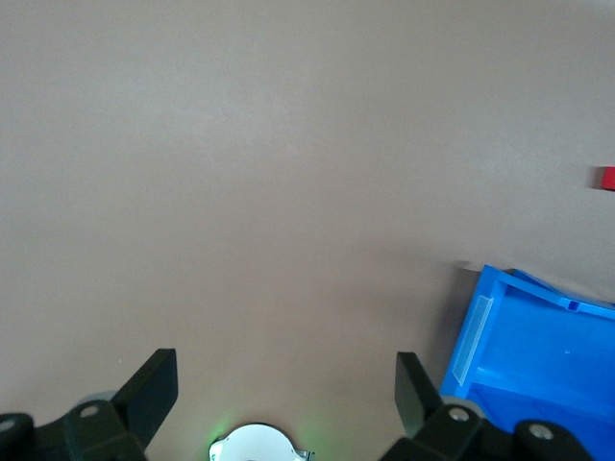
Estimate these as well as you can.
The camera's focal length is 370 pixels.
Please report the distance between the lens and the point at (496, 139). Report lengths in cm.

60.2cm

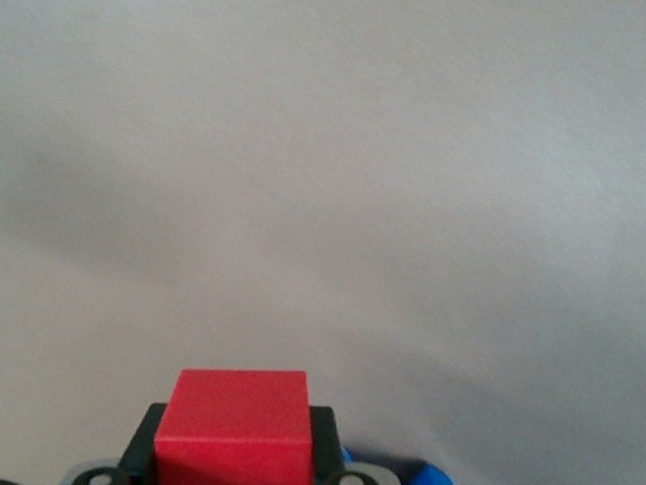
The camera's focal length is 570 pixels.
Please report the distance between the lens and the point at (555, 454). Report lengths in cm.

31.6cm

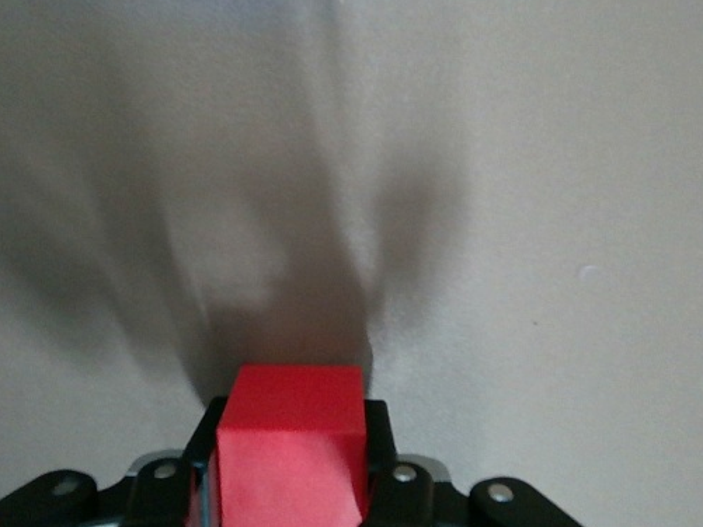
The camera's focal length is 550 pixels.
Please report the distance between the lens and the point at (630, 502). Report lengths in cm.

20.2cm

